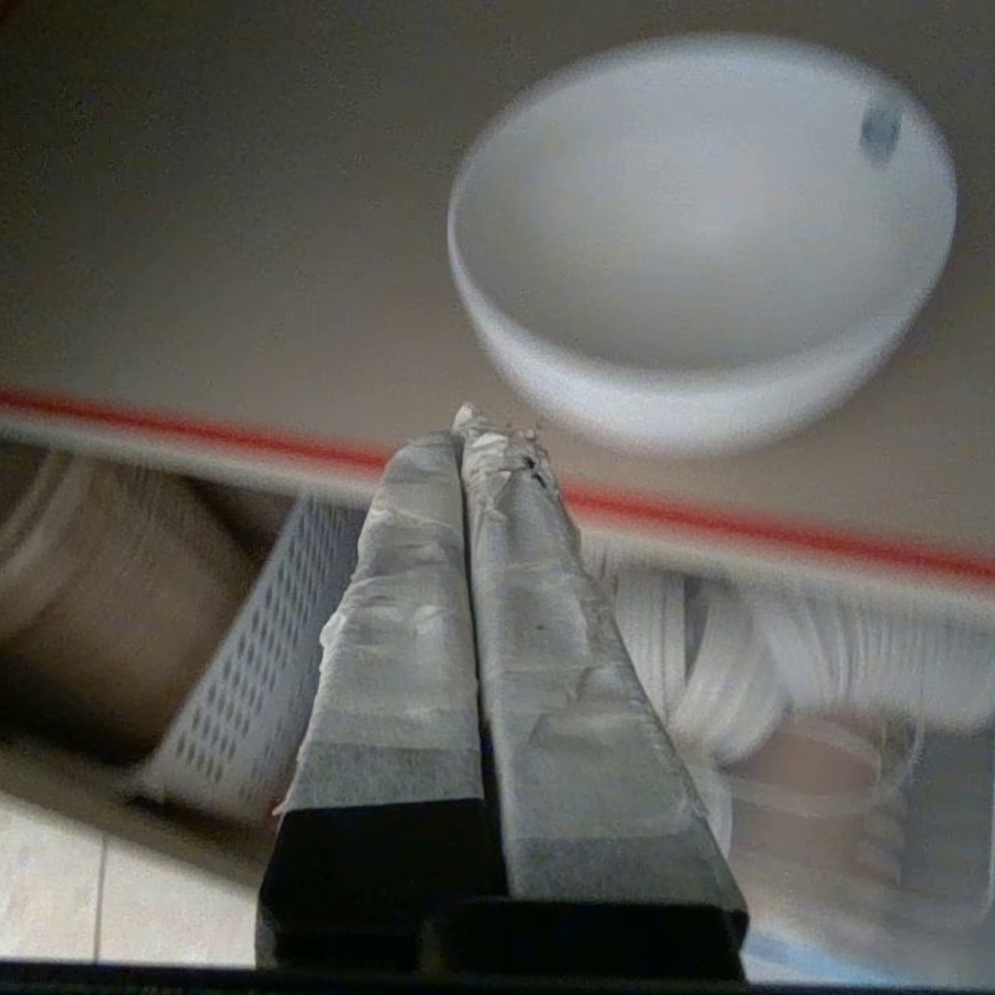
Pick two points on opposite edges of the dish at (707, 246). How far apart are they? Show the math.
Physical size ≈ 11.6 cm
Endpoints: (450, 255), (953, 239)
Apparent size = √((953 - 450)² + (255 - 239)²) = 503 px
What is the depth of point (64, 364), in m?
0.337
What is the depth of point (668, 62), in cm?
25.0
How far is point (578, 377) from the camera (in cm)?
21.1
